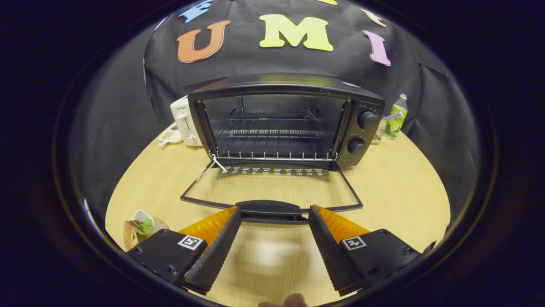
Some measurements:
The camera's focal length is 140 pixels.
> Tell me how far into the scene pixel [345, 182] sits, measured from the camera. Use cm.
26.9
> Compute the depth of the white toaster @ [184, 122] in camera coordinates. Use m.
0.290
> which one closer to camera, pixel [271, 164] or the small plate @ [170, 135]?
pixel [271, 164]
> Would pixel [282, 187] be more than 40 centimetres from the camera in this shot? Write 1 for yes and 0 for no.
0
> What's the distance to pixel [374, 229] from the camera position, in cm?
17.7
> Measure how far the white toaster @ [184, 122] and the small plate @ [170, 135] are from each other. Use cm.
19.0
